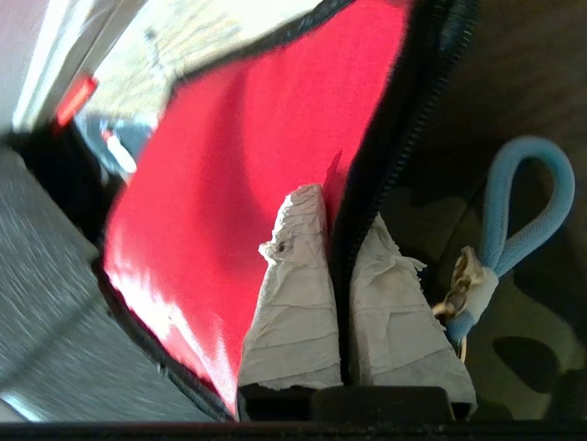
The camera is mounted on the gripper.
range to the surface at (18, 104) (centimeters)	51.6
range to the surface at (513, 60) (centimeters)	18.7
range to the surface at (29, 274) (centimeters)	54.5
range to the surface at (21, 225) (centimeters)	54.1
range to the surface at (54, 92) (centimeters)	51.1
